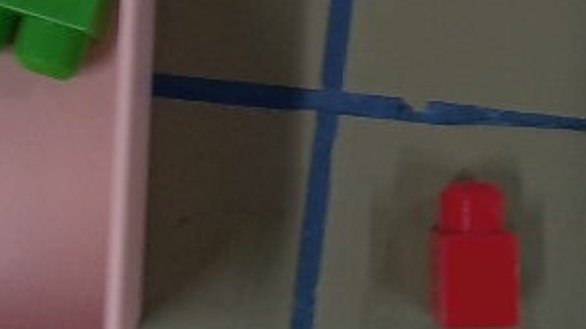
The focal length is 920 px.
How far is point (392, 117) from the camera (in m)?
0.392
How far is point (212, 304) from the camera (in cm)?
38.8
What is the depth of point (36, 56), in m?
0.358
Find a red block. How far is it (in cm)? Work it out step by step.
Pixel: (476, 248)
Opposite edges: (477, 183), (477, 328)
Span in pixels = 328 - 183 = 145 px
Physical span: about 5.8 cm
Distance = focal length * physical span / span in pixels = 920 * 5.8 / 145 = 36.8 cm
